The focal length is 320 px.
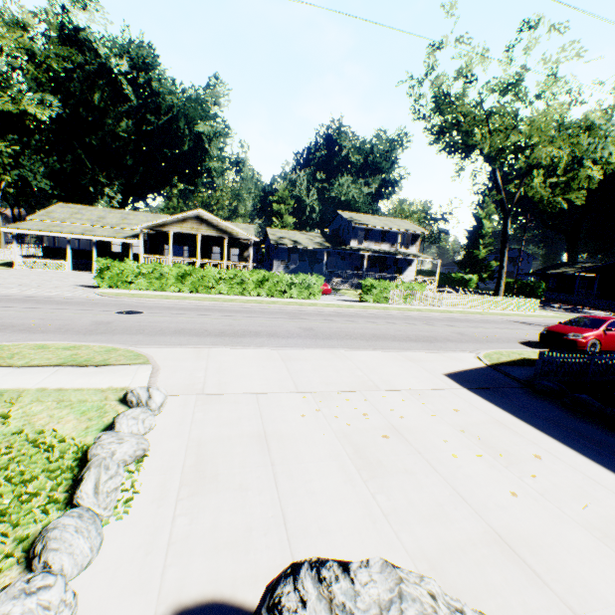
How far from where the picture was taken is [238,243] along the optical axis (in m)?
36.1

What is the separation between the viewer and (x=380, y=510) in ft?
13.4

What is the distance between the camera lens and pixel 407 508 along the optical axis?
415 centimetres

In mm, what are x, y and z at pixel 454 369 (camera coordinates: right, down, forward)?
(4586, 1941, 9965)

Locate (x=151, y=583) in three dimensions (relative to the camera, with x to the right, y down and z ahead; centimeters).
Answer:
(-143, 254, 293)

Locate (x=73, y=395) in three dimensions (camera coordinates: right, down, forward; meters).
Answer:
(-4.53, 1.70, 6.15)

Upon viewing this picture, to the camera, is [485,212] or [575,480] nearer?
[575,480]

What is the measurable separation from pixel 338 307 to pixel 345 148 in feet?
155

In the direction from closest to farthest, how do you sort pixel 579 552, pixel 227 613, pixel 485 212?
pixel 227 613 → pixel 579 552 → pixel 485 212

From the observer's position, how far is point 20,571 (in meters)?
2.94

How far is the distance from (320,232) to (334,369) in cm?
6098

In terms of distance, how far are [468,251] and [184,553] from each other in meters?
70.5

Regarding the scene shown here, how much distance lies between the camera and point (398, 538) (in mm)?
3664

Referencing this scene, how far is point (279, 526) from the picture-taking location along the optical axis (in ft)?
12.1

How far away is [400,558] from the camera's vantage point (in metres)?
3.42

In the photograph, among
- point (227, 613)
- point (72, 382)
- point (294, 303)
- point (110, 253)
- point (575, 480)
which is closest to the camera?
point (227, 613)

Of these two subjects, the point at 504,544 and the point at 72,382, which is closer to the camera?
the point at 504,544

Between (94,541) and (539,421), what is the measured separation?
8187mm

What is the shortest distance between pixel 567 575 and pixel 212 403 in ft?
18.7

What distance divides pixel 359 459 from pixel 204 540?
2.56 meters

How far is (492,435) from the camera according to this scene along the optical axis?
20.4 feet

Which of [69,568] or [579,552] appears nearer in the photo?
[69,568]

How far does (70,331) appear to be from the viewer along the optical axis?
10542mm
